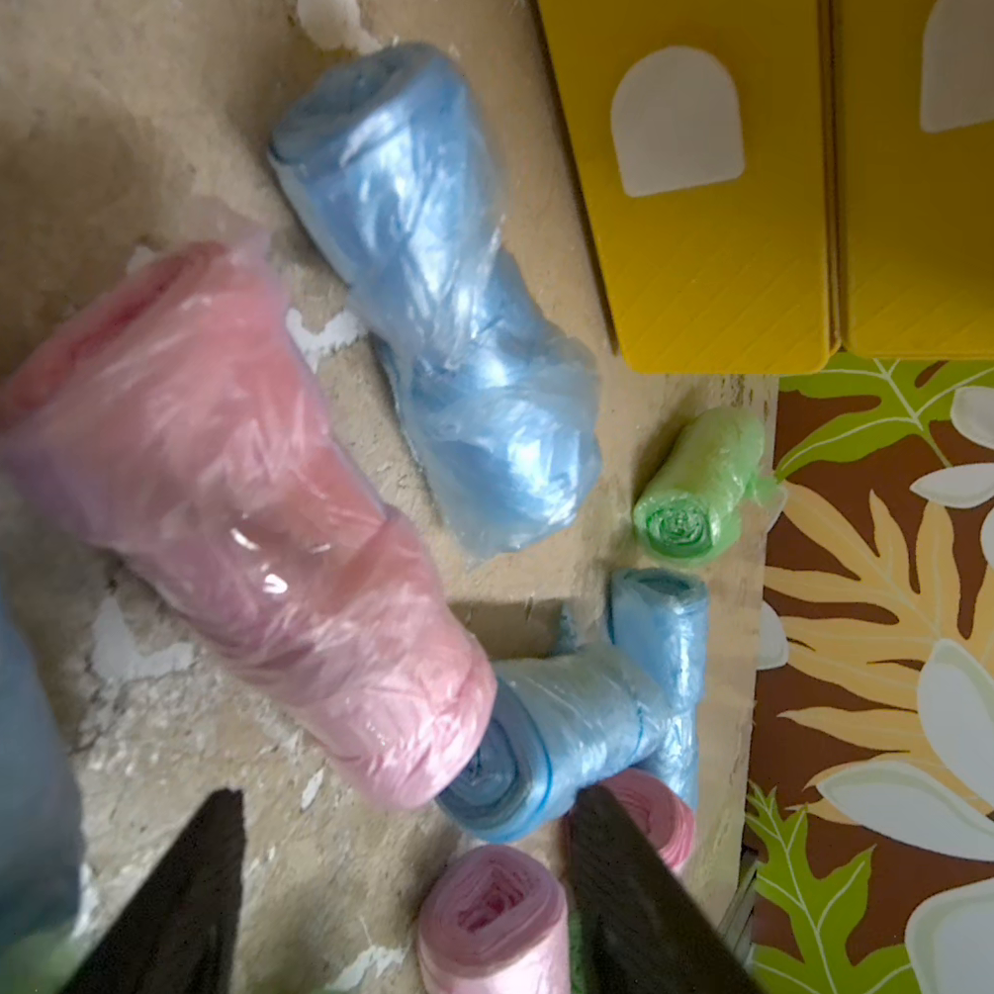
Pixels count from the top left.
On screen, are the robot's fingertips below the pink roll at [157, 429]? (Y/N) Y
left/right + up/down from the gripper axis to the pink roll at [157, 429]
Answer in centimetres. 3.1 cm to the left; 5.5 cm up
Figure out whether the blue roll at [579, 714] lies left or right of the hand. Right
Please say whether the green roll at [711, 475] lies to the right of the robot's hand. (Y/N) Y
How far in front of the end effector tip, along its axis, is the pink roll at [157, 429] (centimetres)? About 0.9 cm
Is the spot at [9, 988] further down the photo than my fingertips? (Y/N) Y
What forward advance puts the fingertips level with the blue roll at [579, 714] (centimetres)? About 6.6 cm
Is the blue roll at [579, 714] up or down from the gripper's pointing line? Down
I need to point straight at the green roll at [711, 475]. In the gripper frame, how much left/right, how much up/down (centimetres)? 12.9 cm to the right; 5.3 cm down
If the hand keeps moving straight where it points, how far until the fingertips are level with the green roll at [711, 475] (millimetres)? About 193 mm
